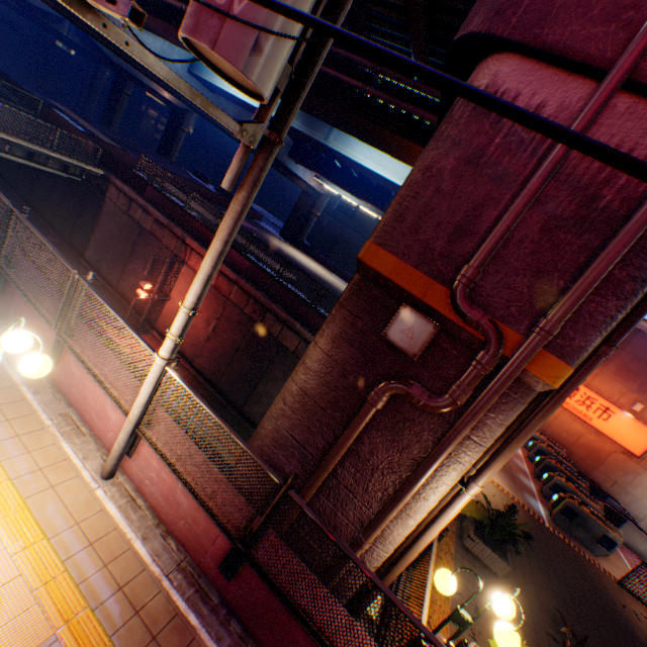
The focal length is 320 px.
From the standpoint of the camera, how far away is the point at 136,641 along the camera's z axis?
3684mm

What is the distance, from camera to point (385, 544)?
5.09 m

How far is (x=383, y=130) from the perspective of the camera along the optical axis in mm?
8984

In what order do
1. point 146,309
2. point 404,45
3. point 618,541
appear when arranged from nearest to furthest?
point 404,45 < point 618,541 < point 146,309

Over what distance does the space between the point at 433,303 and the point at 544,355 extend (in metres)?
1.49

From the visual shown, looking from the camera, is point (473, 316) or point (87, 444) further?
point (87, 444)

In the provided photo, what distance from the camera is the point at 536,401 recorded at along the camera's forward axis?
4.98m

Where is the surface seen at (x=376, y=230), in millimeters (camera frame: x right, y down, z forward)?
(813, -1417, 4957)

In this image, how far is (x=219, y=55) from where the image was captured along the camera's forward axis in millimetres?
2404

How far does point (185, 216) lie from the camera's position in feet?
61.4

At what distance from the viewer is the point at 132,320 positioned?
18219 millimetres

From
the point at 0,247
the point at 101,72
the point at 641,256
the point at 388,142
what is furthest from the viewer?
the point at 101,72

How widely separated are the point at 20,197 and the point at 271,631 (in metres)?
33.9

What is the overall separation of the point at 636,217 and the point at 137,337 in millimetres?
6226

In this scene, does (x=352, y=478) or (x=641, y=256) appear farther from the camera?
(x=352, y=478)

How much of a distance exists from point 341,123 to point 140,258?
51.0 ft

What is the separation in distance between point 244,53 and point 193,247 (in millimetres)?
17126

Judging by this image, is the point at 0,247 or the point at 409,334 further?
the point at 0,247

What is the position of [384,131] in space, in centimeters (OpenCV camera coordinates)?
(170, -533, 901)

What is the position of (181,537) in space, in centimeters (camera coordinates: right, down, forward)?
(-208, 313, 474)

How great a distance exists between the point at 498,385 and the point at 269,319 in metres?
13.4

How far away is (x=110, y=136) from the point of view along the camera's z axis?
34906 millimetres

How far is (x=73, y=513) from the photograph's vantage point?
4.39 metres
